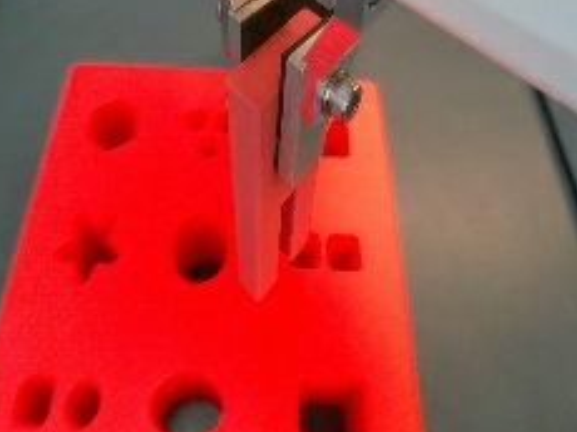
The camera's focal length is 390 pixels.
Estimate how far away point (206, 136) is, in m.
0.269
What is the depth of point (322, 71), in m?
0.109
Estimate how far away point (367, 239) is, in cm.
24.3
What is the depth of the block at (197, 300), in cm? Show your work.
Physical size: about 22.9 cm
Edge pixels: (3, 300), (405, 300)
Size in the image = 405 - 3 = 402 px
Depth = focal length * physical size / size in the image = 390 * 22.9 / 402 = 22.2 cm
